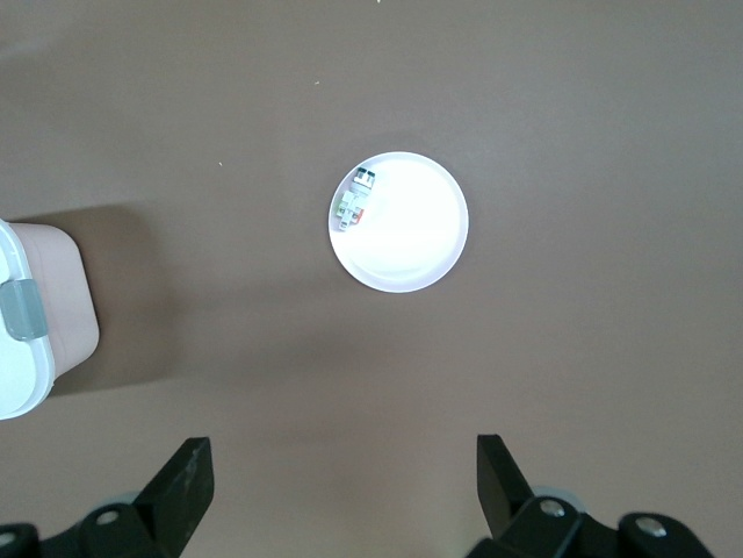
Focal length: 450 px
The plate: how wide in cm? Leave out the unit. 18.4
What's the camera's distance to the plate in cm? Leave out the unit. 61.1
